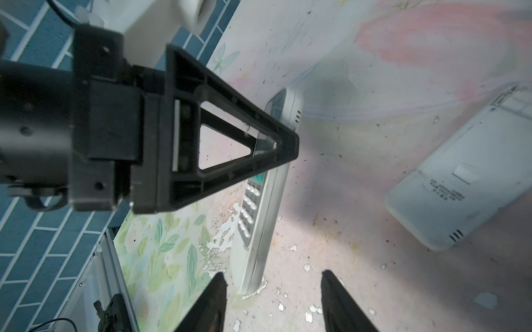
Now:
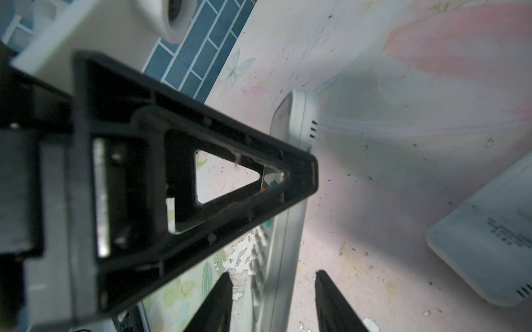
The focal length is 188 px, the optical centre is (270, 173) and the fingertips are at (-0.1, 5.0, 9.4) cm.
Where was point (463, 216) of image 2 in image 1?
[412, 180]
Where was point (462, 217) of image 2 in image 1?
[412, 181]
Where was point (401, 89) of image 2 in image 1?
[368, 77]
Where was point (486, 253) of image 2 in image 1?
[429, 208]
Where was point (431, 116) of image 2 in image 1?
[392, 99]
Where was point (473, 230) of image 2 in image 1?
[419, 191]
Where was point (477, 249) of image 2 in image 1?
[422, 206]
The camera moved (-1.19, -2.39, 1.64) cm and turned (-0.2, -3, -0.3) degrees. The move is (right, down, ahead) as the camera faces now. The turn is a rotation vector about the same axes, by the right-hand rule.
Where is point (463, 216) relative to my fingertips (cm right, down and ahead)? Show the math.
Same point in image 1: (412, 180)
Lens distortion: small
Corrected for the turn = (412, 180) rotated by (0.2, 3, 0.3) degrees = (428, 180)
Parallax in y = 180 - 216 = -36 px
Pixels from centre = 180 - 173 = 7 px
Depth = (focal length × move down - pixels from centre × move ahead) / parallax = (188 × (-2.39) - 7 × 1.64) / (-36) = (-449.32 - 11.48) / (-36) = -460.8 / (-36) = 12.8 cm
Right of the camera ≈ 13.2 cm
Down from the camera ≈ 2.7 cm
From the fingertips = (right, down, depth) - fingertips = (13.2, 2.7, 12.8) - (-0.1, 5.0, 9.4) = (13.3, -2.3, 3.4) cm
Is that point where the fingertips would close? no
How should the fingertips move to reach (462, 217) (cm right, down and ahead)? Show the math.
Same point in image 1: (412, 181)
Lens distortion: small
Corrected for the turn = (412, 181) rotated by (0.2, 3, 0.3) degrees = (428, 181)
Parallax in y = 181 - 217 = -36 px
Pixels from centre = 181 - 173 = 8 px
Depth = (focal length × move down - pixels from centre × move ahead) / parallax = (188 × (-2.39) - 8 × 1.64) / (-36) = (-449.32 - 13.12) / (-36) = -462.44 / (-36) = 12.8 cm
Right of the camera ≈ 13.1 cm
Down from the camera ≈ 2.7 cm
From the fingertips = (right, down, depth) - fingertips = (13.1, 2.7, 12.8) - (-0.1, 5.0, 9.4) = (13.2, -2.3, 3.4) cm
Is that point where the fingertips would close? no
